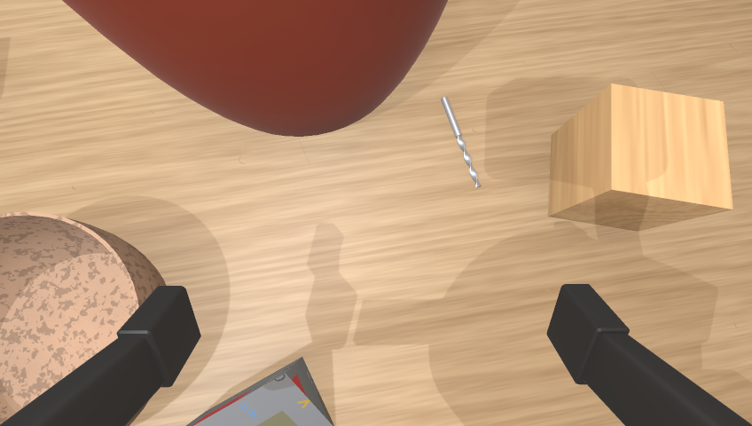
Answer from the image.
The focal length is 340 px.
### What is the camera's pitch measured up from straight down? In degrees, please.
Approximately 13 degrees

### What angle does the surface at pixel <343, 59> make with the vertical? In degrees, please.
Approximately 4 degrees

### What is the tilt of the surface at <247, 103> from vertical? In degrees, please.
Approximately 7 degrees

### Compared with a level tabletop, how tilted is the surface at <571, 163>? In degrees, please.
Approximately 90 degrees

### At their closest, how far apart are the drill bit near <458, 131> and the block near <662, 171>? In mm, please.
Approximately 40 mm

